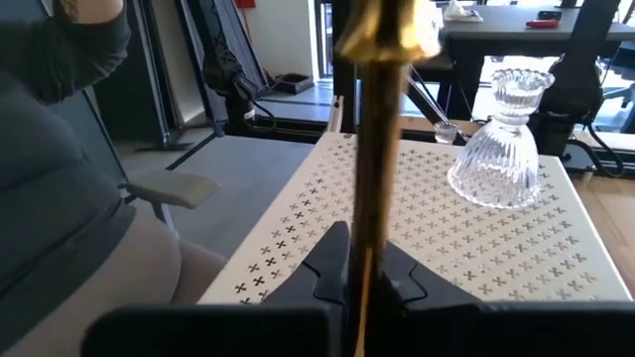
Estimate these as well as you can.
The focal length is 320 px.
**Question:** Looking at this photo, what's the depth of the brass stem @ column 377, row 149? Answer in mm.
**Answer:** about 63 mm

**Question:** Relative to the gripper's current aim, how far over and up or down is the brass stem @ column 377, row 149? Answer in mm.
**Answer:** 0 mm to the right, 39 mm up

